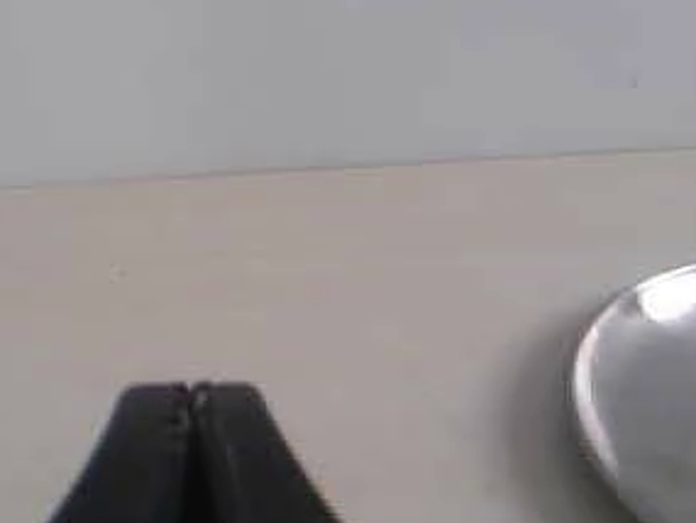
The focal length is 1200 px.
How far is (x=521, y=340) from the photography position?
0.547m

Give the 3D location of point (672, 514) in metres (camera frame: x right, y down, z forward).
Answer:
(0.109, 0.085, 0.444)

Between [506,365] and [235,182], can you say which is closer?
[506,365]

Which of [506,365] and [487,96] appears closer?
[506,365]

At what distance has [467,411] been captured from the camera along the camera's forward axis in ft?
1.644

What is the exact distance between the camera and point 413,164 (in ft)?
2.358

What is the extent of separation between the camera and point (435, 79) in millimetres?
692

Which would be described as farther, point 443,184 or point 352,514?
point 443,184

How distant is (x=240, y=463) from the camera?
9.9 cm

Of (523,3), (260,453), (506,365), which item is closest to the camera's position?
(260,453)

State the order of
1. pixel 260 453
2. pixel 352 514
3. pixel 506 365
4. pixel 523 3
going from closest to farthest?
pixel 260 453 → pixel 352 514 → pixel 506 365 → pixel 523 3

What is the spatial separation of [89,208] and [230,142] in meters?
0.092

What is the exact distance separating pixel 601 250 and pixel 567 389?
13.7 cm

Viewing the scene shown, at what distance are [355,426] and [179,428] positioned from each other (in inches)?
15.37

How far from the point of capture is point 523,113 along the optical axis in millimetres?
712

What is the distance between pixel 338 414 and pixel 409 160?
0.834 feet

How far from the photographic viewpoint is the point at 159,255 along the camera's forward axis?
619mm

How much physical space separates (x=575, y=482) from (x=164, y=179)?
0.329 m

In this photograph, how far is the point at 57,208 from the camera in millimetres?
670

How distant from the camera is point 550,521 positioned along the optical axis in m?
0.445

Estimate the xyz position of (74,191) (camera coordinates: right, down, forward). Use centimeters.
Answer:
(-15.9, -4.0, 69.0)

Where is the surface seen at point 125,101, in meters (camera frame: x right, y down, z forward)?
(-0.126, -0.091, 0.673)

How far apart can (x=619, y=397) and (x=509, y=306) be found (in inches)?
3.36
